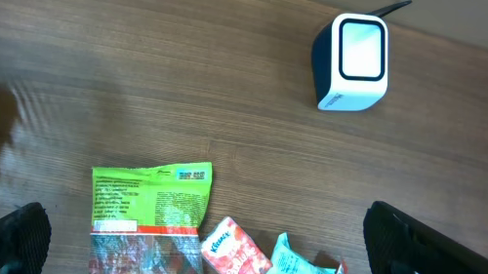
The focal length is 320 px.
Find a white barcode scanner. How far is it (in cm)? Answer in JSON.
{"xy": [349, 48], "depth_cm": 42.9}
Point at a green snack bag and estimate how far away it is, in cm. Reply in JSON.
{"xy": [150, 200], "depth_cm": 36.3}
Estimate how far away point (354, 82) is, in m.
0.430
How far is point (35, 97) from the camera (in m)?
0.405
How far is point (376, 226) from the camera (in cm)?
8.8
